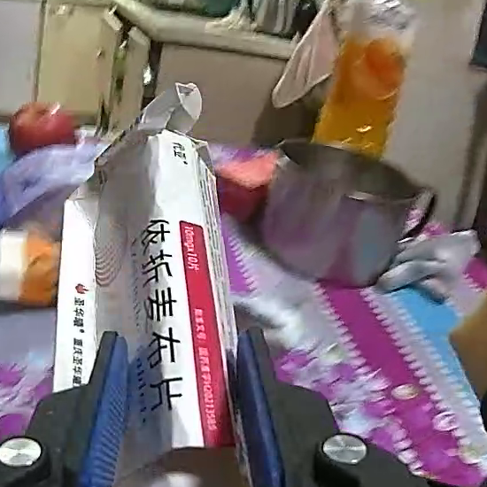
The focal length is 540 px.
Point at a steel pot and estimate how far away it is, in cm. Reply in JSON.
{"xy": [338, 212], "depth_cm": 43.6}
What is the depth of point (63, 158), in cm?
47.5
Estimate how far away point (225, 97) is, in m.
1.699
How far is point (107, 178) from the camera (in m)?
0.172
